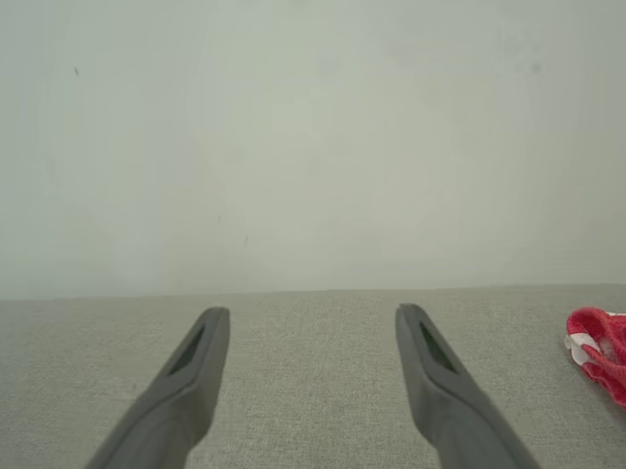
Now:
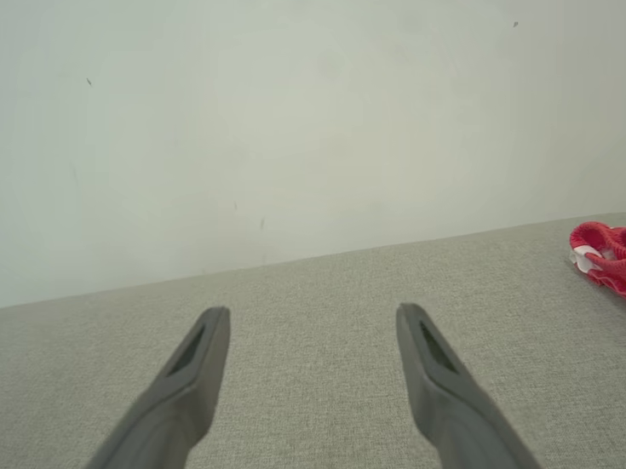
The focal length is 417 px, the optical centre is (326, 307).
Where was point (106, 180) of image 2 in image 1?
[86, 180]
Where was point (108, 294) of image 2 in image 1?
[63, 309]
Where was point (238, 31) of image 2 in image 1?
[240, 43]
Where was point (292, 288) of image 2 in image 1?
[257, 333]
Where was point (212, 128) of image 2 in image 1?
[203, 140]
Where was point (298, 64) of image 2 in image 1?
[300, 84]
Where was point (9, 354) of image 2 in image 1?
out of view
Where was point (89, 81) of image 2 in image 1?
[77, 75]
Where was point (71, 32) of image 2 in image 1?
[64, 22]
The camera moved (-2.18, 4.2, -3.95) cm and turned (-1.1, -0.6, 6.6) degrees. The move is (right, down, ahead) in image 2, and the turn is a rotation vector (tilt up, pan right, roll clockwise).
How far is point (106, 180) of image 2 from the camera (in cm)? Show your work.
Match in image 1: (86, 180)
Lens distortion: small
With the camera's turn undone = (86, 180) rotated by (1.1, 0.6, -6.6) degrees = (77, 200)
Parallax in x = 77 - 106 = -29 px
Pixels from centre = 77 - 326 = -249 px
Depth = (focal length * move right - pixels from centre * move ahead) / parallax = (417 * (-2.18) - (-249) * (-3.95)) / (-29) = (-909.06 - 983.55) / (-29) = -1892.61 / (-29) = 65.3 cm
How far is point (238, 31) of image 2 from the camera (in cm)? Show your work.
Match in image 1: (240, 43)
Lens distortion: small
With the camera's turn undone = (240, 43) rotated by (1.1, 0.6, -6.6) degrees = (213, 44)
Parallax in x = 213 - 238 = -25 px
Pixels from centre = 213 - 326 = -113 px
Depth = (focal length * move right - pixels from centre * move ahead) / parallax = (417 * (-2.18) - (-113) * (-3.95)) / (-25) = (-909.06 - 446.35) / (-25) = -1355.41 / (-25) = 54.2 cm
